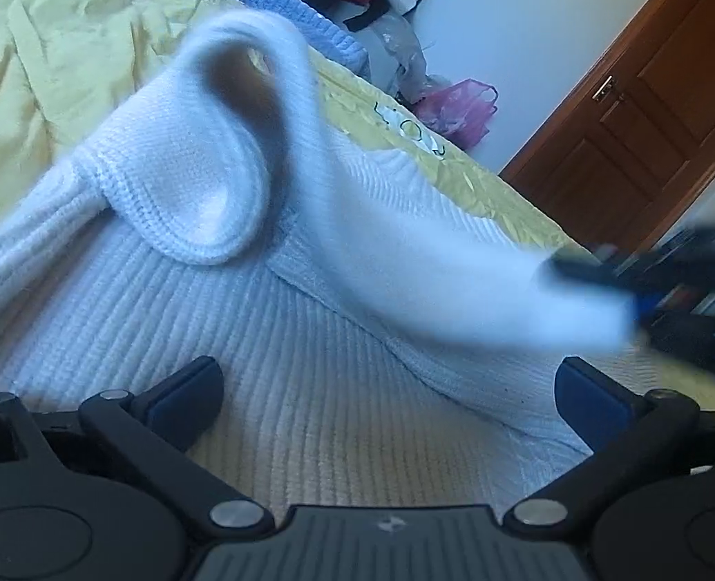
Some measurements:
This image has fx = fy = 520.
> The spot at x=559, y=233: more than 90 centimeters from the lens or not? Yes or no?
no
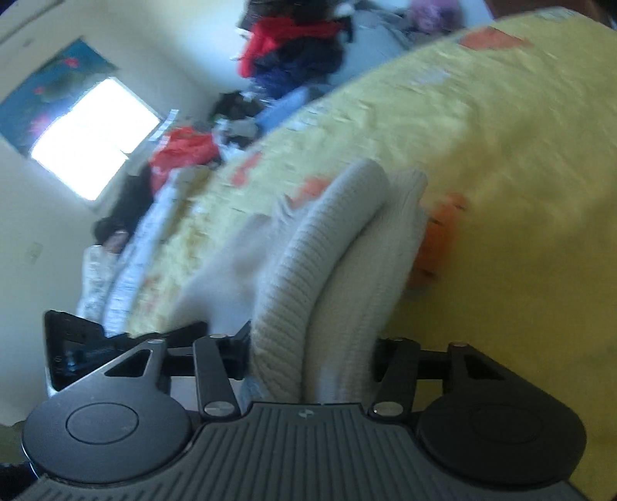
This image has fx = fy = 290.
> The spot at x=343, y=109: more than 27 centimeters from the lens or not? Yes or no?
yes
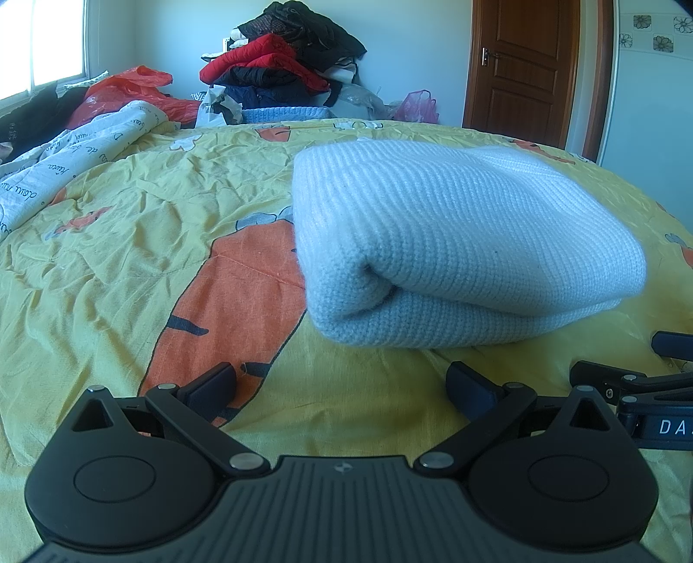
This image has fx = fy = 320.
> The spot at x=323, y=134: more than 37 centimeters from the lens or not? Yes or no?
yes
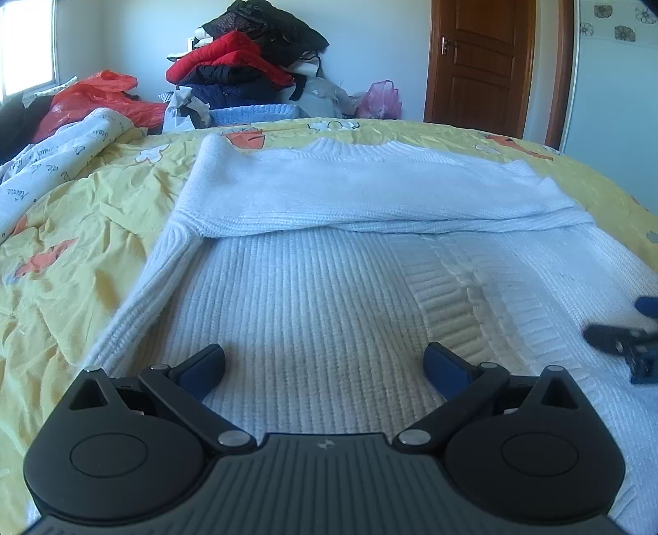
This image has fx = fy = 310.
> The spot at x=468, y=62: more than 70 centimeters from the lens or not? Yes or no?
yes
